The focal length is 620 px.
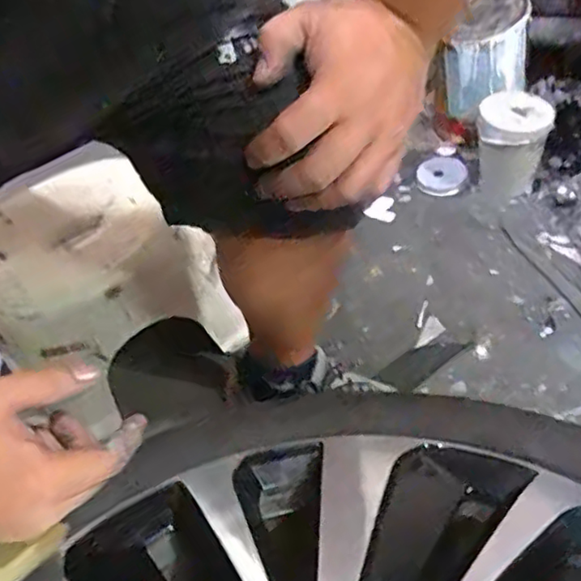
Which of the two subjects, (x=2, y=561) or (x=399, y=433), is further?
(x=399, y=433)

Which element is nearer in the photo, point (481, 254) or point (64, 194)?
point (64, 194)

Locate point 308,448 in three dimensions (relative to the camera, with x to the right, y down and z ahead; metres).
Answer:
(0.016, 0.141, 0.544)

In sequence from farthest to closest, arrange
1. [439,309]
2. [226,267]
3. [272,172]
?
1. [439,309]
2. [226,267]
3. [272,172]

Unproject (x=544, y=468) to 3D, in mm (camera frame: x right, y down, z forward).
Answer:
(211, 147, 491)

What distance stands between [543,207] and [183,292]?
24.12 inches

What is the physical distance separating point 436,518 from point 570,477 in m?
0.115

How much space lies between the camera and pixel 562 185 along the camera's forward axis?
1.014m

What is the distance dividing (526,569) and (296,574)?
18.8 centimetres

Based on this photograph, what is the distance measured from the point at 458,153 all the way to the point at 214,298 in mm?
571

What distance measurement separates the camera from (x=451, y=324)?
89.4cm

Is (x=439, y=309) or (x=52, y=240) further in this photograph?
(x=439, y=309)

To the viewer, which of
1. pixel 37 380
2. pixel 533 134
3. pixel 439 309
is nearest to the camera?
pixel 37 380

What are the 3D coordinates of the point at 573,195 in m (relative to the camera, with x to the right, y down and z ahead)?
(0.454, -0.151, 0.990)

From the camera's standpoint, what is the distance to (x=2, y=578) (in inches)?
17.48

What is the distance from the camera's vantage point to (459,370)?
0.841 meters

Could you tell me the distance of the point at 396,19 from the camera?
41.1cm

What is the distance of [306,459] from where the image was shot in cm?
53.1

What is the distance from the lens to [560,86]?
1197 mm

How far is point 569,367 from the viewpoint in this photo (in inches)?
32.32

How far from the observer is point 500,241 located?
39.03 inches

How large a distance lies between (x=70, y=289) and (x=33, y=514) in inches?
16.14

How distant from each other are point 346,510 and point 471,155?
82.6cm
